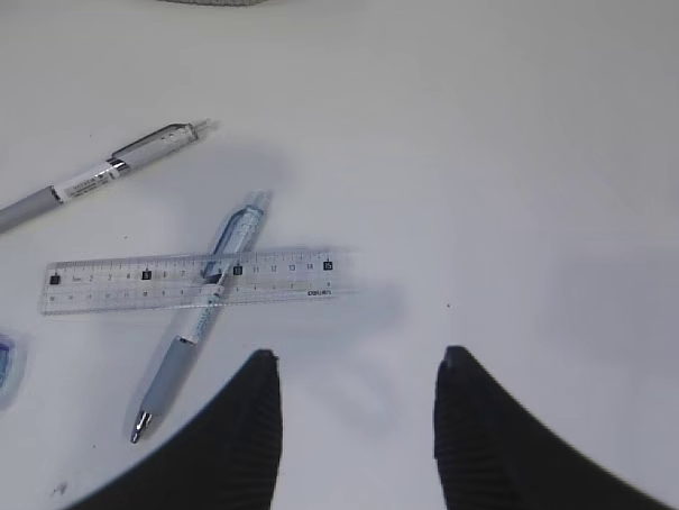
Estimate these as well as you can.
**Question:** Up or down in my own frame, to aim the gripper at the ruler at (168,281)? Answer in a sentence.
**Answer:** For pointing at the ruler at (168,281), the required vertical shift in the gripper's frame is down.

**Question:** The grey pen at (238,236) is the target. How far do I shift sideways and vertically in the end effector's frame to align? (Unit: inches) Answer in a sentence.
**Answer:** Aligning the claw with the grey pen at (238,236) in the gripper frame takes 2.5 in to the left and 2.0 in down.

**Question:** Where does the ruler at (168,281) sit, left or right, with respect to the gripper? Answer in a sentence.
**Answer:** The side of the gripper that the ruler at (168,281) is on is the left.

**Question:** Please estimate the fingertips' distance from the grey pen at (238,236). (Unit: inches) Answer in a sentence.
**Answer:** Measured from the fingertips, the grey pen at (238,236) is 8.1 in away.

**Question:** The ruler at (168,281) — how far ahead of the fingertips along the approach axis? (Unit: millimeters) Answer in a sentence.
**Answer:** The along-axis distance from the fingertips to the ruler at (168,281) works out to 172 mm.

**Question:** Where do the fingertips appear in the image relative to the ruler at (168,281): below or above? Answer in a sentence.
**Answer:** In the image, the fingertips are below the ruler at (168,281).

